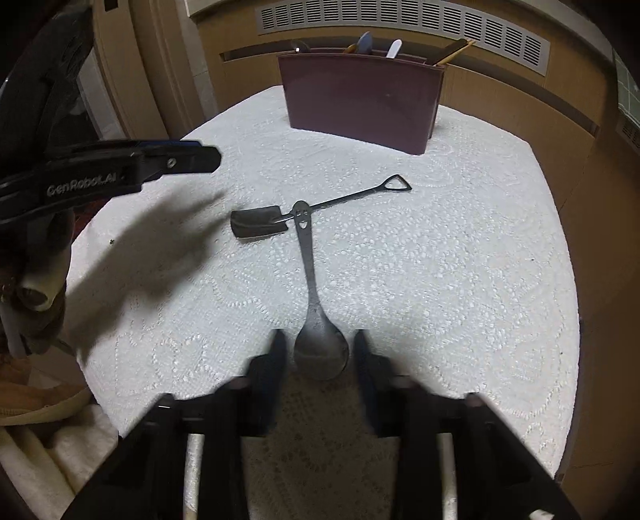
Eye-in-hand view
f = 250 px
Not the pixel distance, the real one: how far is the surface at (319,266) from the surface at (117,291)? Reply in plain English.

The surface at (319,266) and the surface at (117,291) are 17.5 cm apart.

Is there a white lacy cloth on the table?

Yes, there is.

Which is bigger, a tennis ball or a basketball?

A basketball

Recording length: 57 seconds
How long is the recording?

The recording is 57 seconds long.

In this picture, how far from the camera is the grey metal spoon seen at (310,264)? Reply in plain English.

The grey metal spoon seen at (310,264) appears at a camera distance of 15.9 cm.

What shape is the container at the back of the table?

Rectangular, like a box

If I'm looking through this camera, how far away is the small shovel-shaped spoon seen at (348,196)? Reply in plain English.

The depth at the small shovel-shaped spoon seen at (348,196) is 19.6 cm.

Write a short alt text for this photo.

A robot gripper reaches toward two metal utensils lying crossed on a white lace tablecloth.

